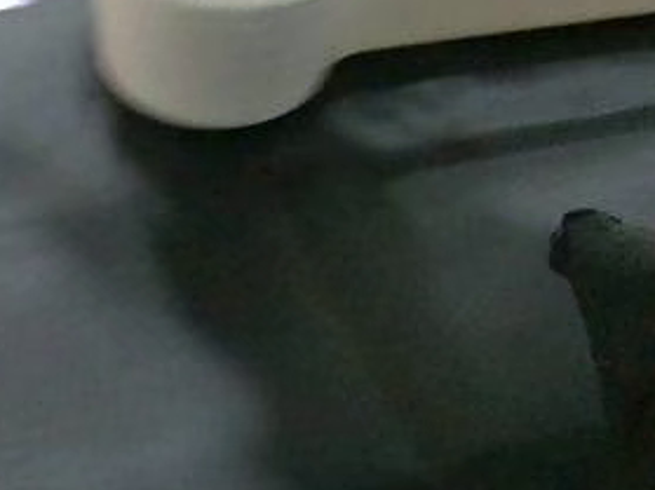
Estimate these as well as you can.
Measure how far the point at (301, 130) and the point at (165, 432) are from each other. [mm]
about 78 mm
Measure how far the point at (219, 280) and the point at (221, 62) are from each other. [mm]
about 45 mm
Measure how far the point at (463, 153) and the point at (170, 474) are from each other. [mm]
about 97 mm
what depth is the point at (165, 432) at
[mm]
about 155 mm
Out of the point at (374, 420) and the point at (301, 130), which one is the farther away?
the point at (301, 130)
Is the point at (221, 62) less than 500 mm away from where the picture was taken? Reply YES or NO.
YES
